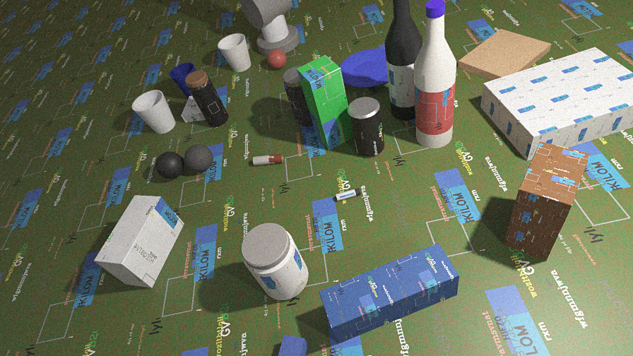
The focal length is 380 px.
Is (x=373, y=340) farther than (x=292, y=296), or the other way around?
(x=292, y=296)

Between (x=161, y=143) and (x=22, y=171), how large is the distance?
1.442ft

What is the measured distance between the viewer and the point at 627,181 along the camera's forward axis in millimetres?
679

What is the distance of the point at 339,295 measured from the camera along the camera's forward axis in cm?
58.7

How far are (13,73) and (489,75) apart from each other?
181.9 cm

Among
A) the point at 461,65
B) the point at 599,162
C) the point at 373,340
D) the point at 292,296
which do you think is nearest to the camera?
the point at 373,340

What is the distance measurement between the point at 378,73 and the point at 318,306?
0.648 m

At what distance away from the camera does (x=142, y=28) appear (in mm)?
1599

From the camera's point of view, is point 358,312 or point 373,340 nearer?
point 358,312

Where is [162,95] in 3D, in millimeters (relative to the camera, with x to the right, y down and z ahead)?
(-415, -221, 1034)

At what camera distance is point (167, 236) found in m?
0.794

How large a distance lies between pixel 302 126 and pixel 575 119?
1.873ft

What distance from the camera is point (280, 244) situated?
60.1 centimetres

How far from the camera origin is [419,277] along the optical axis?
1.892 feet

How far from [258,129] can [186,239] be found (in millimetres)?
341

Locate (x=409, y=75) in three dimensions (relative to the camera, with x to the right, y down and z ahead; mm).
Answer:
(195, -214, 808)

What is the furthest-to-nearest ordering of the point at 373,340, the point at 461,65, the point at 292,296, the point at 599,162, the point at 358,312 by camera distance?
the point at 461,65 → the point at 599,162 → the point at 292,296 → the point at 373,340 → the point at 358,312

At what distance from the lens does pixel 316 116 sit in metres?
0.840

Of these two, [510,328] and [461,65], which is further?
[461,65]

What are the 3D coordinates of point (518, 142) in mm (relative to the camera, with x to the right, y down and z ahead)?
(401, -71, 761)

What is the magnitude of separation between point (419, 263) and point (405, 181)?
0.232 meters

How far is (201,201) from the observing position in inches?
34.62

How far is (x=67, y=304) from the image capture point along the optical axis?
0.778 metres
